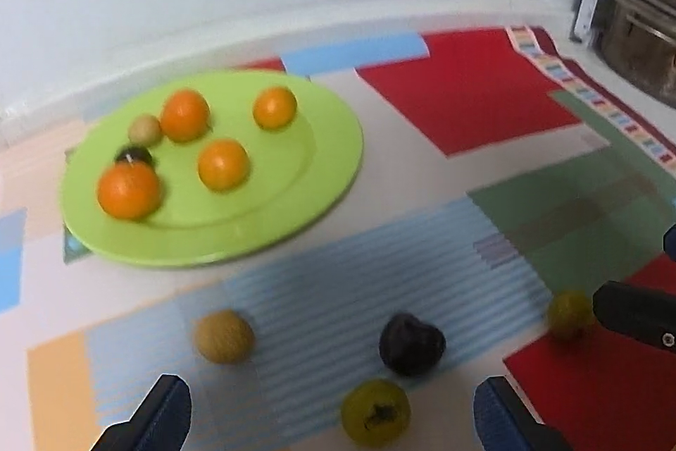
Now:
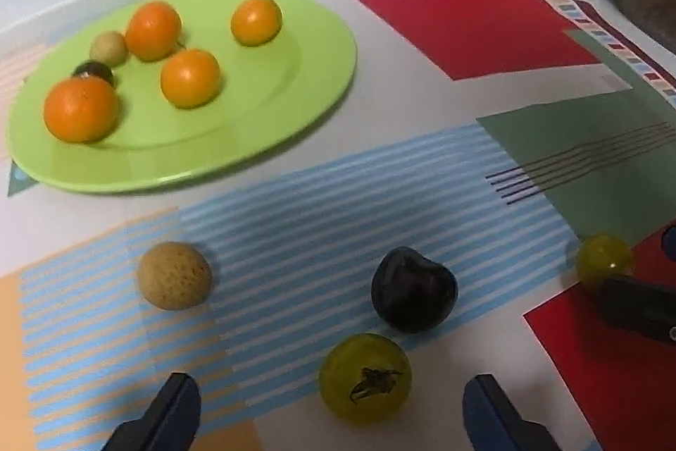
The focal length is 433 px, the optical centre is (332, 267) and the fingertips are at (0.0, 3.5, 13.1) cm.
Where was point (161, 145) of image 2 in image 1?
[202, 225]
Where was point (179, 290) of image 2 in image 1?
[230, 349]
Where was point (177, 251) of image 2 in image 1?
[226, 317]
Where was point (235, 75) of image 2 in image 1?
[260, 159]
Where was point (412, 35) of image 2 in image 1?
[410, 113]
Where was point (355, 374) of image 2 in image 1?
[368, 409]
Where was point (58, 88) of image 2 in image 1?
[110, 173]
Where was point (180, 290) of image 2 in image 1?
[231, 349]
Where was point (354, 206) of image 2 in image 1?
[364, 276]
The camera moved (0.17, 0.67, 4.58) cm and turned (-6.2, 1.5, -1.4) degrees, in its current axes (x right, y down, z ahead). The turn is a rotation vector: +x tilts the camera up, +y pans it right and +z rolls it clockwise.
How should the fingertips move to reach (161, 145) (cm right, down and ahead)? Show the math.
Same point in image 1: (202, 225)
Lens distortion: too large to triangulate
Estimated depth: about 19.8 cm
Right of the camera: about -8.5 cm
Down from the camera: about -6.1 cm
From the fingertips = (right, down, depth) - fingertips = (-8.5, -6.1, 19.8) - (0.0, 3.5, 13.1) = (-8.5, -9.6, 6.7) cm
Between the fingers? no
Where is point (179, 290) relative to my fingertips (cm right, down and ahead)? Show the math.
Same point in image 1: (230, 349)
Lens distortion: too large to triangulate
Estimated depth: about 14.5 cm
Right of the camera: about -5.4 cm
Down from the camera: about 0.8 cm
From the fingertips = (right, down, depth) - fingertips = (-5.4, 0.8, 14.5) - (0.0, 3.5, 13.1) = (-5.4, -2.7, 1.4) cm
Between the fingers? no
